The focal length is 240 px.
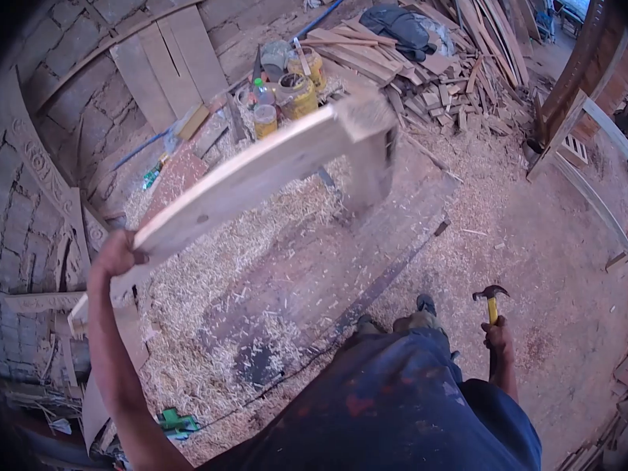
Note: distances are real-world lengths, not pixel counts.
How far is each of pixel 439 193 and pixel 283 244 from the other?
593 millimetres

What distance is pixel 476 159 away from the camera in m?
1.173

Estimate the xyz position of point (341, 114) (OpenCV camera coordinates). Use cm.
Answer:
(3.6, -16.6, 29.9)

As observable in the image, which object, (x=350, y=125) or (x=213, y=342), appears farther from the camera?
(x=213, y=342)

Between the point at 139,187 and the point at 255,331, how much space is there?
0.940 meters

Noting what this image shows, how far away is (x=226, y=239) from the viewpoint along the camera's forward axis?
916 mm

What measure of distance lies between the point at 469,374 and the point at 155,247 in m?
1.744

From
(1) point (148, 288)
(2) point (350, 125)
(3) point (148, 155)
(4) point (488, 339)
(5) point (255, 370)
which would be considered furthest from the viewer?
(3) point (148, 155)

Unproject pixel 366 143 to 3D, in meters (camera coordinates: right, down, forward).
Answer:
(0.072, -0.128, 0.311)

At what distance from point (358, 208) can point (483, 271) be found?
1102mm

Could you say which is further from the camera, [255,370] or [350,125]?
[255,370]

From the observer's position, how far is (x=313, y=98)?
2.754ft

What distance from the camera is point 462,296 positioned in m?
1.284

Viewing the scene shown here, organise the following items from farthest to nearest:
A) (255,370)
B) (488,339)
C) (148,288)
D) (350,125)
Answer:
(148,288) → (255,370) → (488,339) → (350,125)

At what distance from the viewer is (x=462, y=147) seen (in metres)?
1.144

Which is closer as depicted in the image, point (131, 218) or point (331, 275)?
point (331, 275)

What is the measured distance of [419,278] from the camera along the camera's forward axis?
138.4cm

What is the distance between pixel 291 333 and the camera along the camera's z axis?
2.507 feet

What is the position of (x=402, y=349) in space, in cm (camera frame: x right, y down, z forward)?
(16.9, 21.9, 40.3)

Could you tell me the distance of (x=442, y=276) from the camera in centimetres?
133.9

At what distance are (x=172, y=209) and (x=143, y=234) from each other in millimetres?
95

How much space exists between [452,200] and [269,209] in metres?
1.095

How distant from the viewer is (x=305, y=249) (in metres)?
0.830
